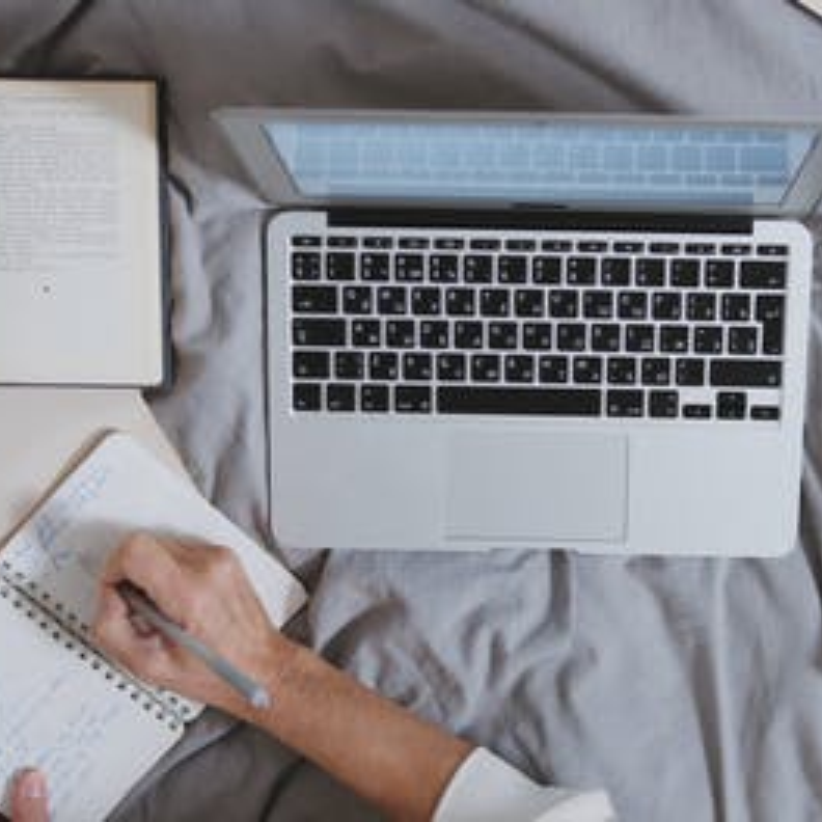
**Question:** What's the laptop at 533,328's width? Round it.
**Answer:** about 0.3 m

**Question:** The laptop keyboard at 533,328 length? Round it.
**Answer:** about 0.3 m

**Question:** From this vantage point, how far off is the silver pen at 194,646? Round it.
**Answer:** about 1.3 m

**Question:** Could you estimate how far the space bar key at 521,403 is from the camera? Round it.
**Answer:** about 1.3 m

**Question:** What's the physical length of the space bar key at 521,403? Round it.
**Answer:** about 0.1 m

